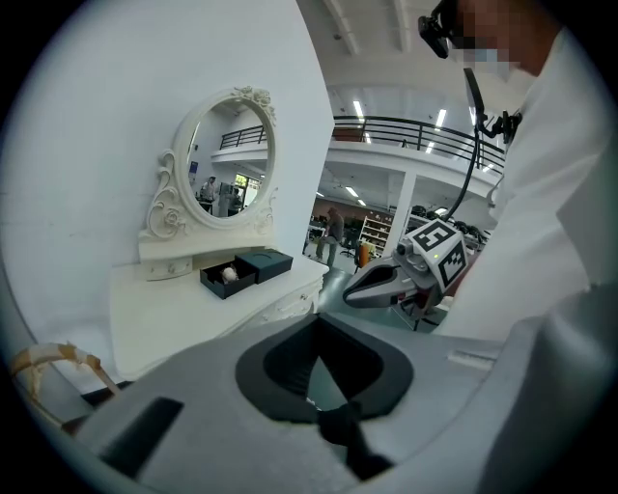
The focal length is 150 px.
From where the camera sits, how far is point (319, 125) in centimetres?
101.6

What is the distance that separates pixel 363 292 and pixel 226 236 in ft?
2.296

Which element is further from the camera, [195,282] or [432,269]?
[195,282]

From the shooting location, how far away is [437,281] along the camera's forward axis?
6.16 inches

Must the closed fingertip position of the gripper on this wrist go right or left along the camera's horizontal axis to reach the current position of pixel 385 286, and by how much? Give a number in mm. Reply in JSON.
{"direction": "right", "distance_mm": 99}

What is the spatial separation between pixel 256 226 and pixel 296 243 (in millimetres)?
589

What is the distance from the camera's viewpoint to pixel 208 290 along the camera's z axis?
414mm

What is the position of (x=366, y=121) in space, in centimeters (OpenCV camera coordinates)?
(139.6, -324.3, 289.2)

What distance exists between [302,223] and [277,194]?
0.490 m

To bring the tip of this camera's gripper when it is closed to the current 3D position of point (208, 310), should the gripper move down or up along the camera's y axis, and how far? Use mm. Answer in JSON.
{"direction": "down", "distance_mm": 124}

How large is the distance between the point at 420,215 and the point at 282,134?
304.5 centimetres

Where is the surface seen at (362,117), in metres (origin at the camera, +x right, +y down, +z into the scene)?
(1.305, -3.363, 2.883)

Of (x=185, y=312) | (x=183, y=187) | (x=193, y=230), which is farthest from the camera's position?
(x=193, y=230)

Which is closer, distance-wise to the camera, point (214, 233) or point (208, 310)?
point (208, 310)

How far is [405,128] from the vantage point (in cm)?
256.2

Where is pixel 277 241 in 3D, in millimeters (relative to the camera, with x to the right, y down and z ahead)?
(-257, -46, 1080)

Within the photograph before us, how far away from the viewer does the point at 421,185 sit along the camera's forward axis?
2.775 metres

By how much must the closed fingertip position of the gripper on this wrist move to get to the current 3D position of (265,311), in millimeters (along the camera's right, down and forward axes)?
(-171, 169, 362)

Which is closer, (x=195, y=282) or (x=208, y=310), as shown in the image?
(x=208, y=310)

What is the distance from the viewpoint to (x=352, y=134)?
3152 mm

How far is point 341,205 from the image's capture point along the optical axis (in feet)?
17.536

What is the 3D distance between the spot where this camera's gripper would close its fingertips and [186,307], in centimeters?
42.8

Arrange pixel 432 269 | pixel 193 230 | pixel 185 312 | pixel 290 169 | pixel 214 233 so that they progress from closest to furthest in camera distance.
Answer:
pixel 432 269, pixel 185 312, pixel 193 230, pixel 214 233, pixel 290 169

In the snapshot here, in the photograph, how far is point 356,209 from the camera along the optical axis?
17.362 ft

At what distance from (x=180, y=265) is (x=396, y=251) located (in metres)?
0.634

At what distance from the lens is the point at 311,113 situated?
0.868m

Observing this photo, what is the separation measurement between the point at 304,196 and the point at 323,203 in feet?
13.489
